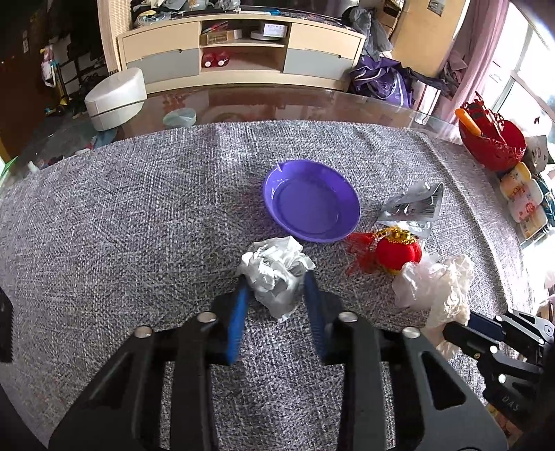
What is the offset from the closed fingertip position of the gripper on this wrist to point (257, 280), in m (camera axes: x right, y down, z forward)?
(-0.011, -0.005, -0.021)

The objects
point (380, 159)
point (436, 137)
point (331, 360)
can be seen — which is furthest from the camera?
point (436, 137)

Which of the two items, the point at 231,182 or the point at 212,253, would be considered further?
the point at 231,182

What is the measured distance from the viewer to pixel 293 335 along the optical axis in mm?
118

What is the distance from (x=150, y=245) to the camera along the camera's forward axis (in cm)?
13.4

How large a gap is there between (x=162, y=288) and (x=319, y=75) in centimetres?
145.9

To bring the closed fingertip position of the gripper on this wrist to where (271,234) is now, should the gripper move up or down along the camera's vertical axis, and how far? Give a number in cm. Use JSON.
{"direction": "up", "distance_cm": 2.7}

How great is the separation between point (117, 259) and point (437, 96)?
190.7 cm

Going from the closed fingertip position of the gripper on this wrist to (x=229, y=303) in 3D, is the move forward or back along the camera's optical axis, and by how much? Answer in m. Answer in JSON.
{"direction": "back", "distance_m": 0.045}

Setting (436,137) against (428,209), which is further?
(436,137)

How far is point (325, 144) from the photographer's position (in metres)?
0.22

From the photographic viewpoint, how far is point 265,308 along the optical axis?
4.88 inches

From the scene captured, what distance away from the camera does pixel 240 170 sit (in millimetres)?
180

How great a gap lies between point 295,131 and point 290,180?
0.267ft

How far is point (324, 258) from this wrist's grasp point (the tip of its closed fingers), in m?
0.04

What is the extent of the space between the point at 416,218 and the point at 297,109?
206 millimetres

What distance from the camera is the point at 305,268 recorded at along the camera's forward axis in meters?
0.12

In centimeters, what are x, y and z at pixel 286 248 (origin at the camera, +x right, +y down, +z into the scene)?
(0.4, 1.4, 12.1)

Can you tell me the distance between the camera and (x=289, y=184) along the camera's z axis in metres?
0.17

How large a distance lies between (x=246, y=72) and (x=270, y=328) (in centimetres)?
136.0

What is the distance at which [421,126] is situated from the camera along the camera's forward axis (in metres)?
0.32

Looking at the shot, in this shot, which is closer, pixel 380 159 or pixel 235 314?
pixel 235 314

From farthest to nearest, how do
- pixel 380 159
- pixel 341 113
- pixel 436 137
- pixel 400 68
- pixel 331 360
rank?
pixel 400 68, pixel 436 137, pixel 341 113, pixel 380 159, pixel 331 360

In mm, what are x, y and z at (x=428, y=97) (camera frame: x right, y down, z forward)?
(1117, -938, 1092)

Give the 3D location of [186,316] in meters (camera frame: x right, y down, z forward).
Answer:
(-0.057, 0.057, 0.114)

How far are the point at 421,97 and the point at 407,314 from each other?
1689 millimetres

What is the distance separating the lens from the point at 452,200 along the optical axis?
0.21 meters
